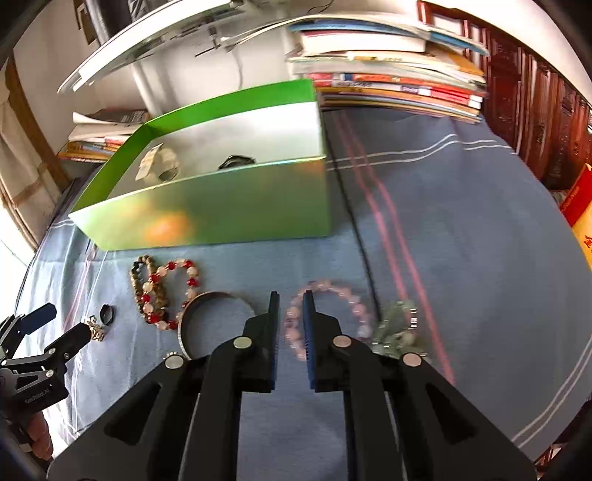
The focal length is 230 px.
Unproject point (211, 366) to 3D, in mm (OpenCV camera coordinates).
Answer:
(-26, 40, 61)

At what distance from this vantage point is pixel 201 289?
0.549ft

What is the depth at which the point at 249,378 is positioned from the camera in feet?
0.204

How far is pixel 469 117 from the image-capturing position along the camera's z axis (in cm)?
25.3

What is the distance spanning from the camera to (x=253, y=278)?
16.7 centimetres

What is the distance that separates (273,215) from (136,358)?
16.4 centimetres

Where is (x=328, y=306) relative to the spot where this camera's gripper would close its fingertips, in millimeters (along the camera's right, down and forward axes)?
(22, 7, 15)

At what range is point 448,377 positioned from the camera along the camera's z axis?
9.7 centimetres

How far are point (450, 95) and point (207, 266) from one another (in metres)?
0.413

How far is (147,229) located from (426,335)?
0.234m

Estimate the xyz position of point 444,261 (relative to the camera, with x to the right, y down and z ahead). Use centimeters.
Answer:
(11.6, 1.6, 14.6)

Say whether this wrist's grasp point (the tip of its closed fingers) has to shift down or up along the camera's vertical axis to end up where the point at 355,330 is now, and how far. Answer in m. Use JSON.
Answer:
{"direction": "down", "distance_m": 0.020}

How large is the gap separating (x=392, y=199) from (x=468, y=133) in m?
0.227

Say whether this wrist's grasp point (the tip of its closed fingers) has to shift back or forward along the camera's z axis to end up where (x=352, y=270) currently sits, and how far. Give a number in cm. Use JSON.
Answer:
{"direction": "forward", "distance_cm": 2.7}

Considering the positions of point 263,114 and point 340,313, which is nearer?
point 340,313

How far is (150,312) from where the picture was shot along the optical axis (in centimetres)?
15.0

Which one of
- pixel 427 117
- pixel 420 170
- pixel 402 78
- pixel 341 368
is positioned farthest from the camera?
pixel 427 117

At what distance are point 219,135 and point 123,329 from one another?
0.946 feet

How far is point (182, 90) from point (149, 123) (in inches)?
10.39

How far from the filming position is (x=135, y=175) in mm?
268

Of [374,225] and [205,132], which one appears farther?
[205,132]

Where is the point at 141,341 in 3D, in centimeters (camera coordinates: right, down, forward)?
(-12.6, 8.4, 14.5)

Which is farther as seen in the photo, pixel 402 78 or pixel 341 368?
pixel 402 78

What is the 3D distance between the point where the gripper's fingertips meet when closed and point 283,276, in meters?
0.037

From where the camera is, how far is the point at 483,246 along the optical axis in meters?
0.144

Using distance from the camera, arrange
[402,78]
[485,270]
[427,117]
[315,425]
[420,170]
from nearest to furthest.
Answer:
1. [315,425]
2. [485,270]
3. [420,170]
4. [402,78]
5. [427,117]

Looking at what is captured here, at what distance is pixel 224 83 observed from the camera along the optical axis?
17.54 inches
